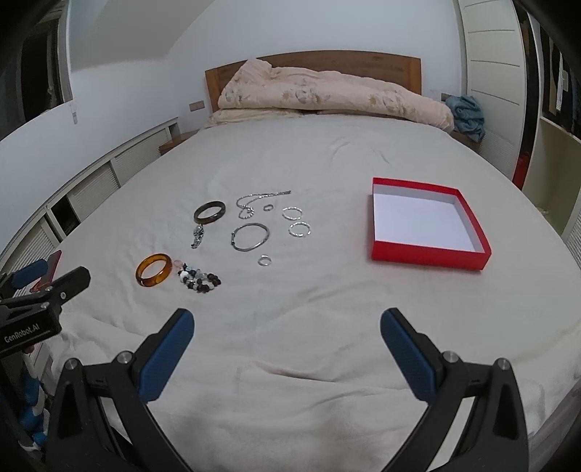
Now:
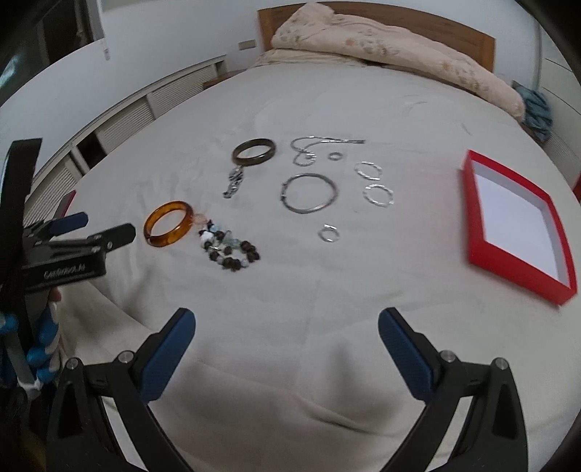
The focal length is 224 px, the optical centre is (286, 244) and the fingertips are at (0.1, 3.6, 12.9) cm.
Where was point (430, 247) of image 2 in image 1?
[339, 256]
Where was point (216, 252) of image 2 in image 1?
[192, 283]
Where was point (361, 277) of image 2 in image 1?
[288, 283]
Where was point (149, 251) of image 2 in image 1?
[143, 290]
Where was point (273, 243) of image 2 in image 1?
[229, 273]
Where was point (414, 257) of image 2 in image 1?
[326, 265]
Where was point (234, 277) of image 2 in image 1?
[205, 296]
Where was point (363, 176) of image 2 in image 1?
[288, 218]
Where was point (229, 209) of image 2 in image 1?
[197, 256]
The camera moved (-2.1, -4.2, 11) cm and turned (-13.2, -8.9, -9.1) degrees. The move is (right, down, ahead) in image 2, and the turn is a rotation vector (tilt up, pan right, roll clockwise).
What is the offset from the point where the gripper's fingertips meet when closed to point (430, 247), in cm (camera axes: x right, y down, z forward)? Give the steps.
In image 1: (339, 256)
Lens distortion: too large to triangulate
Depth by eye: about 19.8 cm
Right of the camera: about 15.0 cm
Down from the camera: about 0.3 cm
From the fingertips = (right, down, depth) - fingertips = (15.0, 0.3, 19.8) - (0.1, 3.6, 12.9) = (14.9, -3.3, 6.9) cm
Between the fingers? no
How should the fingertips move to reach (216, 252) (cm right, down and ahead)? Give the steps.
In image 1: (192, 283)
Lens distortion: too large to triangulate
Depth by eye: about 22.2 cm
Right of the camera: about -7.2 cm
Down from the camera: about 0.8 cm
From the fingertips = (right, down, depth) - fingertips = (-7.2, 0.8, 22.2) - (0.1, 3.6, 12.9) = (-7.3, -2.8, 9.3) cm
Between the fingers? no
